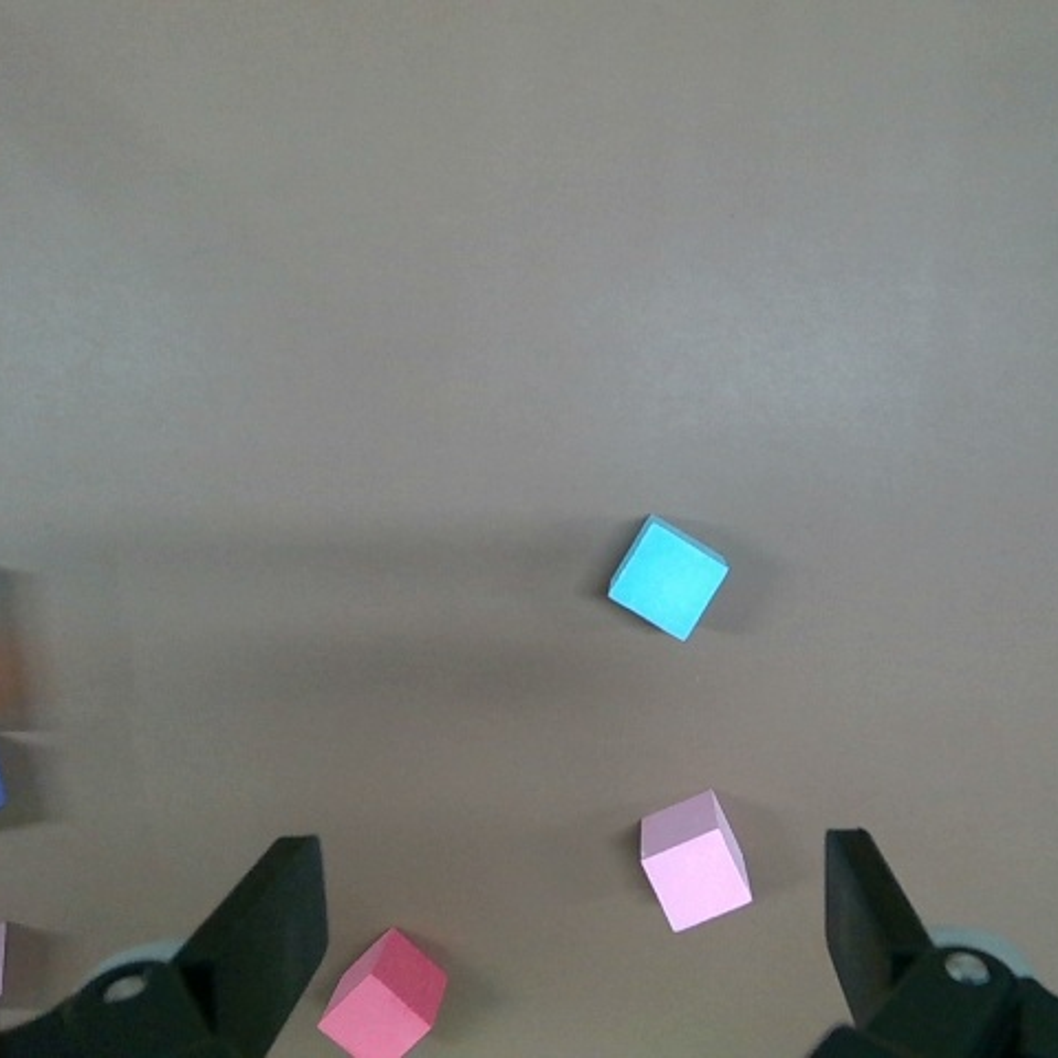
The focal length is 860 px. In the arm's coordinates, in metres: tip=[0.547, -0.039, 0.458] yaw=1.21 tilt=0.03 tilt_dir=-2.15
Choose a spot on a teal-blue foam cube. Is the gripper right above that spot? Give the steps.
Teal-blue foam cube: at (668, 574)
Going straight down, the gripper lands at: (630, 555)
Gap right in the image ≈ 0.026 m
Gap up in the image ≈ -0.013 m
Image right, in the arm's axes = (cos(yaw), sin(yaw)) = (cos(1.21), sin(1.21)) = (0.353, 0.936)
Image up, in the arm's axes = (-sin(yaw), cos(yaw)) = (-0.936, 0.353)
Move = gap right · image right + gap up · image up = 0.026 · (0.353, 0.936) + (-0.013) · (-0.936, 0.353) = (0.021, 0.020) m
Goal = tip + move = (0.547, -0.039) + (0.021, 0.020) = (0.568, -0.019) m
Length of the move = √(0.021² + 0.020²) = 0.029 m
Lined up (within 0.02 m)? 0.029 ≥ 0.02, so no
